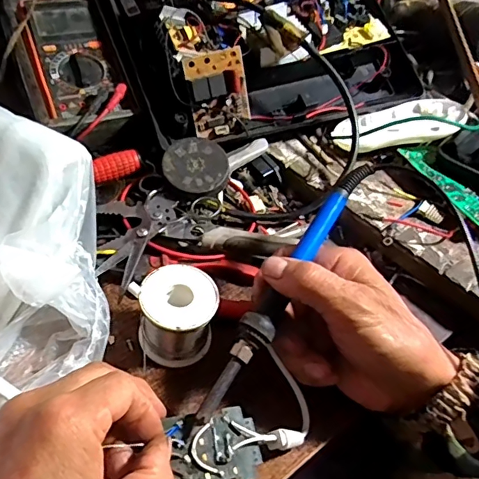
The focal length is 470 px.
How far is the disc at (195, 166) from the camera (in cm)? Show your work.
Opposite edges: (161, 166), (229, 166)
Actual size ≈ 5.9 cm
Size in pixels = 229 − 161 = 68 px
Distance from the camera = focal length × actual size ÷ size in pixels = 470 × 5.9 ÷ 68 = 40.8 cm
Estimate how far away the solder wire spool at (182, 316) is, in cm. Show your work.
Opposite edges: (177, 264), (177, 368)
Actual size ≈ 7.2 cm
Size in pixels = 368 − 264 = 104 px
Distance from the camera = focal length × actual size ÷ size in pixels = 470 × 7.2 ÷ 104 = 32.5 cm
